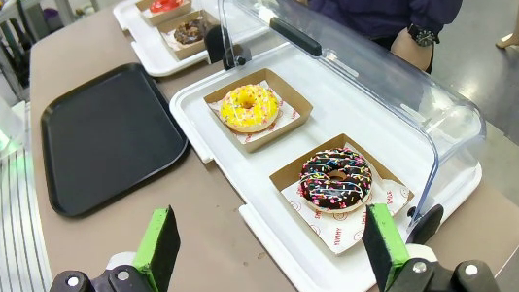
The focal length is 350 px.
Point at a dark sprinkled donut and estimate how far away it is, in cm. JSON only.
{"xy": [338, 192], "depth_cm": 41.6}
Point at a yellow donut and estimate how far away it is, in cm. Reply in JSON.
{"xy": [250, 107], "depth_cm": 56.0}
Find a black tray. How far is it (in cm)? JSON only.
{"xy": [112, 134], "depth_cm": 57.7}
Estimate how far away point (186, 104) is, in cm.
60.1
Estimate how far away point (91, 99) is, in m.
0.66
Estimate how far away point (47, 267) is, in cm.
50.3
